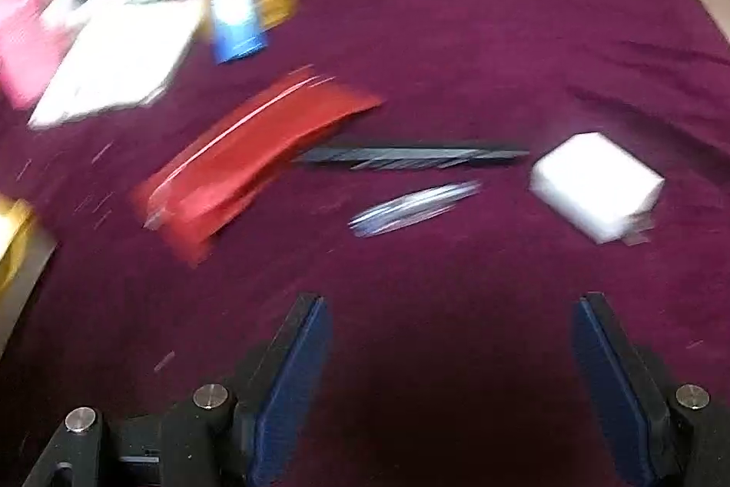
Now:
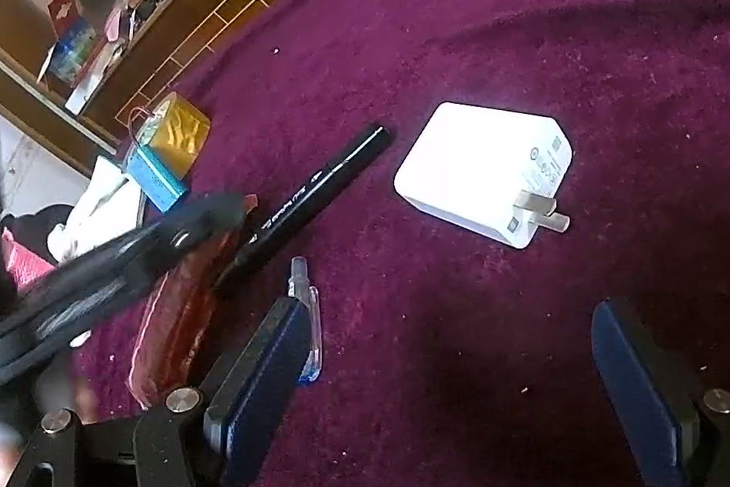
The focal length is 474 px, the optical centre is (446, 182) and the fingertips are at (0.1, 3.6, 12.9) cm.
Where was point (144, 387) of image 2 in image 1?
[174, 209]
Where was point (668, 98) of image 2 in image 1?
[704, 206]
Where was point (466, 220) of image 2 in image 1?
[576, 208]
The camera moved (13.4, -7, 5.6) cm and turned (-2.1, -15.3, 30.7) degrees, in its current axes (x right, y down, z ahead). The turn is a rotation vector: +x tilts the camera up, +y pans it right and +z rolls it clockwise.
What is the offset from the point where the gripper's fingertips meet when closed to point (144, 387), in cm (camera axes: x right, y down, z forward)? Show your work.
Same point in image 1: (174, 209)
Lens distortion: too large to triangulate
Depth ≈ 23.7 cm
Right of the camera ≈ -19.3 cm
Down from the camera ≈ 13.1 cm
Offset = (right, down, depth) - fingertips = (-19.3, 13.1, 23.7) - (0.1, 3.6, 12.9) = (-19.4, 9.5, 10.8) cm
Would the fingertips close on that exact spot? no
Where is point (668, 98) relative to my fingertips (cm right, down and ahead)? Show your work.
Same point in image 1: (704, 206)
Lens distortion: too large to triangulate
Depth ≈ 17.2 cm
Right of the camera ≈ 8.8 cm
Down from the camera ≈ -3.4 cm
Offset = (right, down, depth) - fingertips = (8.8, -3.4, 17.2) - (0.1, 3.6, 12.9) = (8.7, -7.0, 4.3) cm
Would the fingertips close on that exact spot? no
